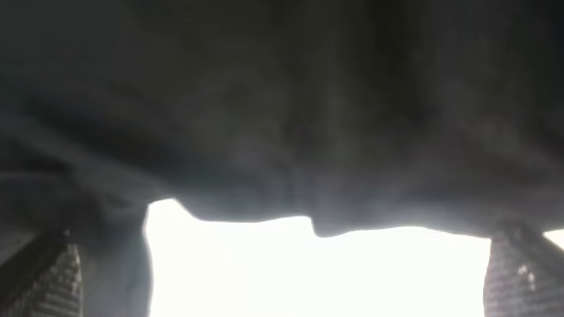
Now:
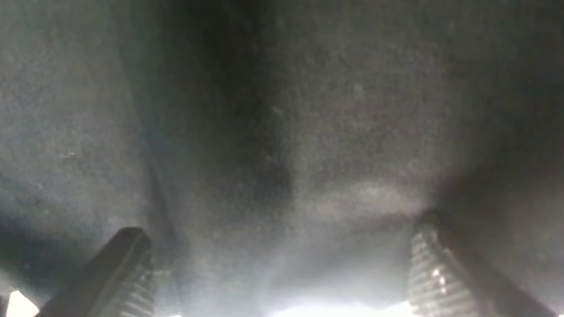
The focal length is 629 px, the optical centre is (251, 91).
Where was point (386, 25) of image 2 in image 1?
[470, 7]
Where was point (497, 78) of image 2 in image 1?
[551, 48]
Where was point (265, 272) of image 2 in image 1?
[369, 196]
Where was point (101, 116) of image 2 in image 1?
[256, 73]
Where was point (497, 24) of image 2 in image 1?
[551, 8]
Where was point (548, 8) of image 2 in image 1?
out of view
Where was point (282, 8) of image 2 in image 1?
out of view
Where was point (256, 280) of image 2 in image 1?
[362, 201]
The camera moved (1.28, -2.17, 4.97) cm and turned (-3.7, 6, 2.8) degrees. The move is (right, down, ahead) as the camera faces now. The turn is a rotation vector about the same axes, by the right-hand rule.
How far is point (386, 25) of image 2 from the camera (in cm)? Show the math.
Same point in image 1: (470, 7)
Lens distortion: small
Without the rotation = (470, 7) rotated by (3.7, -6, -2.8) degrees = (395, -40)
Disparity in y = -40 − 25 = -65 px
Pixels from centre = -40 − 91 = -131 px
Depth = (focal length × move down − pixels from centre × move ahead) ÷ disparity = (629 × (-2.17) − (-131) × 4.97) ÷ (-65) = (-1364.93 − (-651.07)) ÷ (-65) = -713.86 ÷ (-65) = 11.0 cm
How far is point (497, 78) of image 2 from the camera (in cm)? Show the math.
Same point in image 1: (551, 48)
Lens distortion: small
Without the rotation = (551, 48) rotated by (3.7, -6, -2.8) degrees = (472, -3)
Disparity in y = -3 − 78 = -81 px
Pixels from centre = -3 − 91 = -94 px
Depth = (focal length × move down − pixels from centre × move ahead) ÷ disparity = (629 × (-2.17) − (-94) × 4.97) ÷ (-81) = (-1364.93 − (-467.18)) ÷ (-81) = -897.75 ÷ (-81) = 11.1 cm
